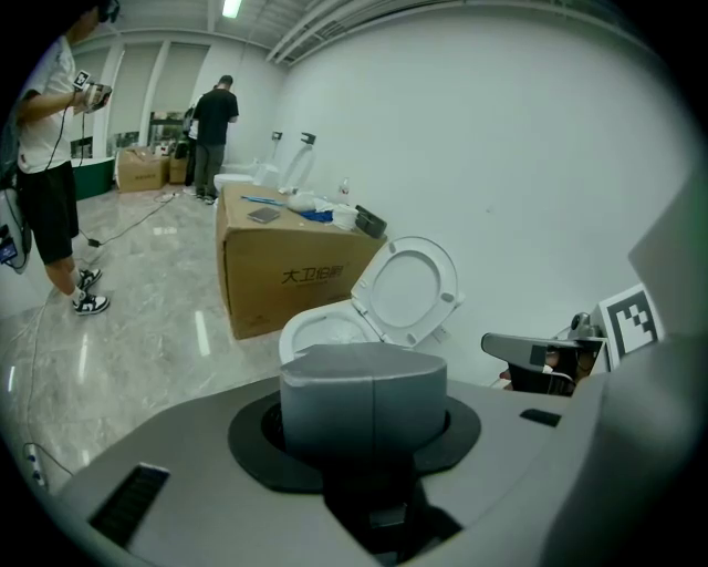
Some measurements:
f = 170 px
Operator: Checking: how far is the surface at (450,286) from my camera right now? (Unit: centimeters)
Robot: ~49.1 cm
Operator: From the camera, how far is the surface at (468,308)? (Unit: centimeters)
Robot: ~70.7 cm
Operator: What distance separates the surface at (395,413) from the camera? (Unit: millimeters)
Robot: ~58 mm
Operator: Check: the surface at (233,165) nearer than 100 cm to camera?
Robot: nope
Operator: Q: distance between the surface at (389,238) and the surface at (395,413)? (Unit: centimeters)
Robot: ~97.2 cm
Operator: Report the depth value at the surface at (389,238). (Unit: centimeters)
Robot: ~95.4 cm
